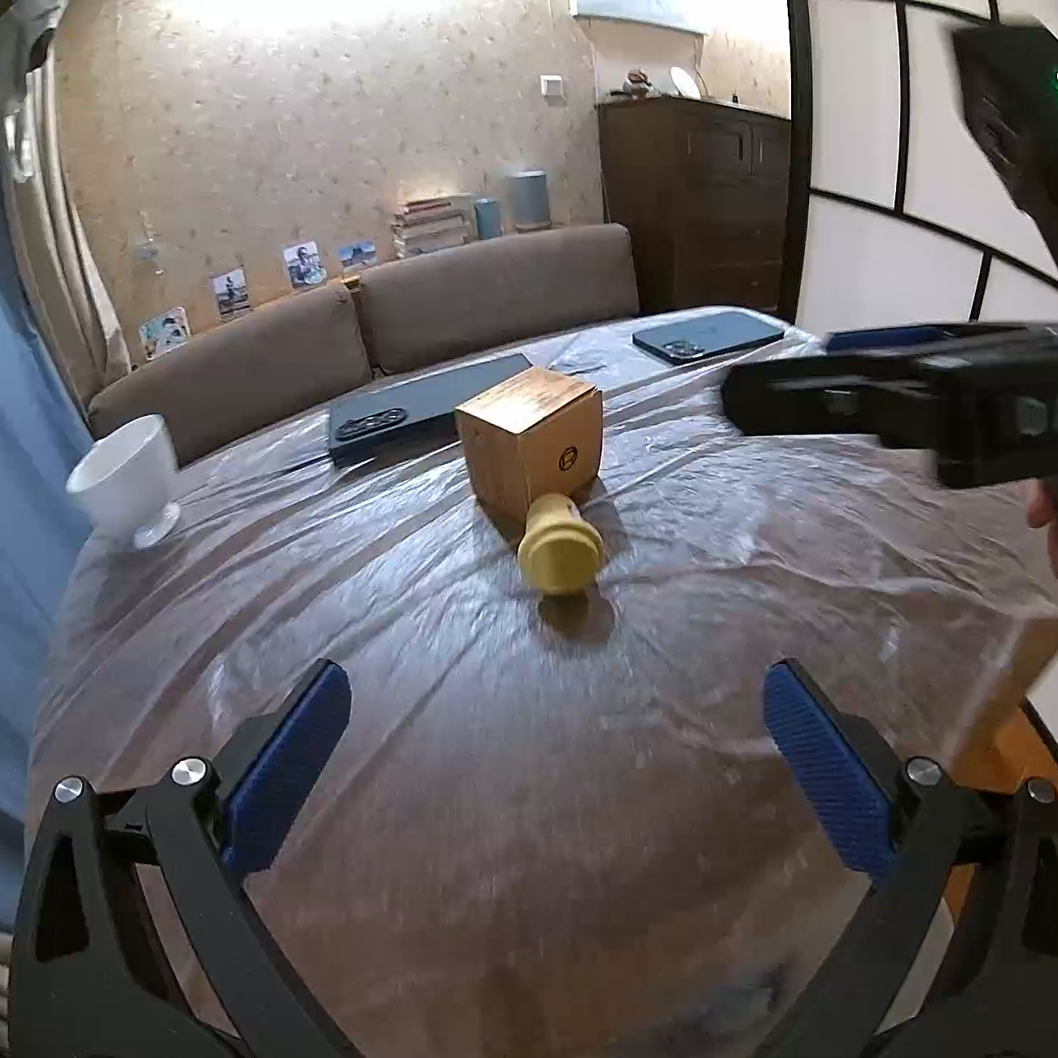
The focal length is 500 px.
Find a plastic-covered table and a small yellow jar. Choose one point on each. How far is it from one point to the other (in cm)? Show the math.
Plastic-covered table: pixel (475, 854), depth ≈ 13.7 cm
Small yellow jar: pixel (559, 549), depth ≈ 19.3 cm
Offset across the image ≈ 10.1 cm
Depth offset = 19.3 - 13.7 = 5.6 cm
Distance = √(offset across the image² + depth offset²) = √(10.1² + 5.6²) = 11.5 cm
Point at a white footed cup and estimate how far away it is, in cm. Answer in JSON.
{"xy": [125, 481], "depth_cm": 22.1}
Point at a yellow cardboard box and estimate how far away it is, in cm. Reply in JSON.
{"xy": [533, 443], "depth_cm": 21.8}
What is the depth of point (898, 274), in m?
0.720
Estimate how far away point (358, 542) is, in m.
0.247
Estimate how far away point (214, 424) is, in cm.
118.0
